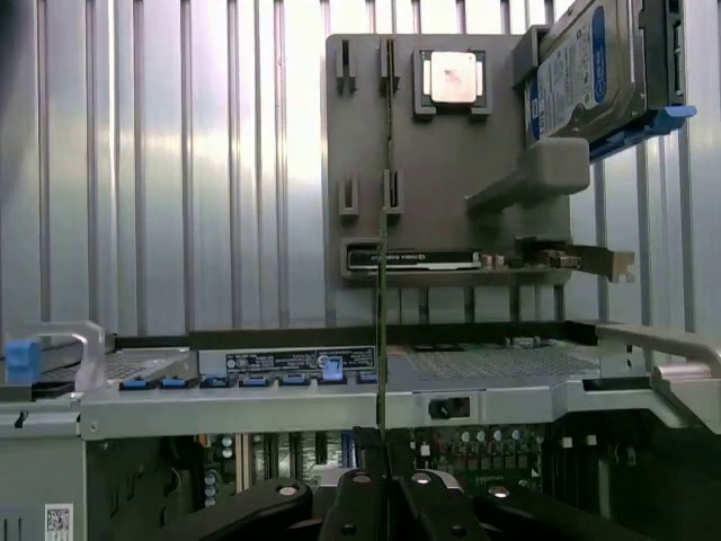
A gripper closing on the square silver processor chip at (454, 73) needs an opening of about 0.038 m.
Relative to the camera, the square silver processor chip at (454, 73) sits at a depth of 0.365 m.
